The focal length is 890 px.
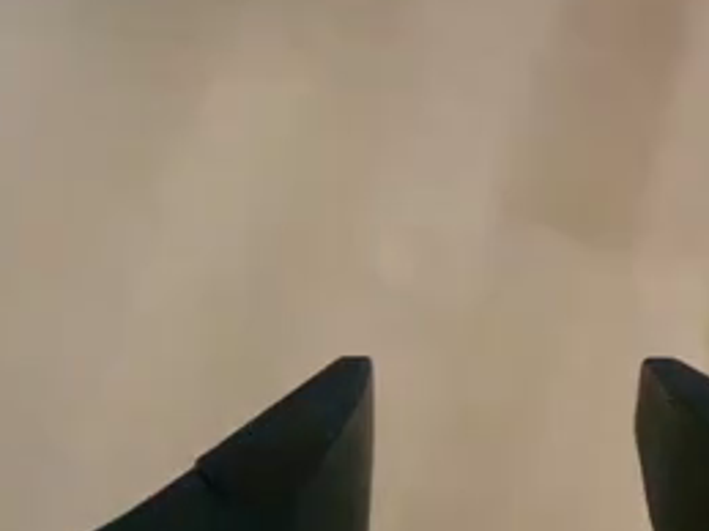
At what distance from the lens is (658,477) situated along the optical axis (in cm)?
9.6

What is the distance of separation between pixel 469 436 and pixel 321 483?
18.9cm

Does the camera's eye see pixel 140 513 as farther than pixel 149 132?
No

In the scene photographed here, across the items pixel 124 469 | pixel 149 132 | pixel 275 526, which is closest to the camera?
pixel 275 526

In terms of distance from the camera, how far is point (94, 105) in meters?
0.27

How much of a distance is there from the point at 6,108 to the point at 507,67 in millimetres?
157

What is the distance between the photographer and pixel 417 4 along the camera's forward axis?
29.2 centimetres

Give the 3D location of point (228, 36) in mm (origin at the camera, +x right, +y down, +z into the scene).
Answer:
(-40, -73, 284)

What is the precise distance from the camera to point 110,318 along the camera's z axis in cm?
25.9

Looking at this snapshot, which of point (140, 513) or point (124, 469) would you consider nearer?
point (140, 513)

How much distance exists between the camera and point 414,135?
0.920 feet

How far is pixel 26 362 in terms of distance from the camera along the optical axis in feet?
0.83

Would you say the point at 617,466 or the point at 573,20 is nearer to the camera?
the point at 617,466

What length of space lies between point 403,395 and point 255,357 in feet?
0.14

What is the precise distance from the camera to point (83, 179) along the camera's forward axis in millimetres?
268

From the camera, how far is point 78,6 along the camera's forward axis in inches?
11.09

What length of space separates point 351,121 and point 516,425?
106mm

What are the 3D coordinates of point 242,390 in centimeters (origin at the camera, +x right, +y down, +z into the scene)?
(-3.1, 3.5, 25.7)

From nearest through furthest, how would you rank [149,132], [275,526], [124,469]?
[275,526] < [124,469] < [149,132]

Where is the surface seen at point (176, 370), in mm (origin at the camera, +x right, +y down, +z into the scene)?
(-50, 30, 257)

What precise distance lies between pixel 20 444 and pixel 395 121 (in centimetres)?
14.4

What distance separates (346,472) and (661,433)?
0.04 meters

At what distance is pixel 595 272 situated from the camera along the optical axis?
274mm
